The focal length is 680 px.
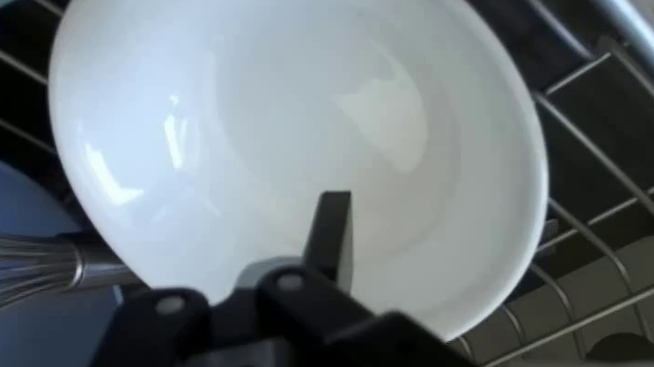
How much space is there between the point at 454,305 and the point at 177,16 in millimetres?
120

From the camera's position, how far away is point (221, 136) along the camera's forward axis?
0.225 m

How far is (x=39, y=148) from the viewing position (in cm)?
27.8

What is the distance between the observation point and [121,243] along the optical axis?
21.7 cm

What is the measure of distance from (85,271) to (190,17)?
0.092m

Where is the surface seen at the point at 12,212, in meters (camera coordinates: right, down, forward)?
(-0.108, 0.009, 0.250)

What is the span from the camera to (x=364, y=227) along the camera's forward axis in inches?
9.12

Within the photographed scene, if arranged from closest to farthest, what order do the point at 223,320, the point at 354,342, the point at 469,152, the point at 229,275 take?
the point at 354,342, the point at 223,320, the point at 469,152, the point at 229,275

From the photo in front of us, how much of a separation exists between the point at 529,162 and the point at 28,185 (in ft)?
0.552

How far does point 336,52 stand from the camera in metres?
0.203

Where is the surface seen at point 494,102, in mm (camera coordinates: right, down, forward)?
(45, -22, 176)

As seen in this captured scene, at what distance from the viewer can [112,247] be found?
218mm

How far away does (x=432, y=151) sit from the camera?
0.686ft

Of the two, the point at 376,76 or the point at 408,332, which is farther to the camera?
the point at 376,76

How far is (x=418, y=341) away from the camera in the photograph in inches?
3.66

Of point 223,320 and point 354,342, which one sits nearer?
point 354,342

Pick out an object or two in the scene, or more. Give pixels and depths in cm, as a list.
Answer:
- white plate (292, 75): 21.2 cm

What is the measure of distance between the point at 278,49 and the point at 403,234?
0.240 ft
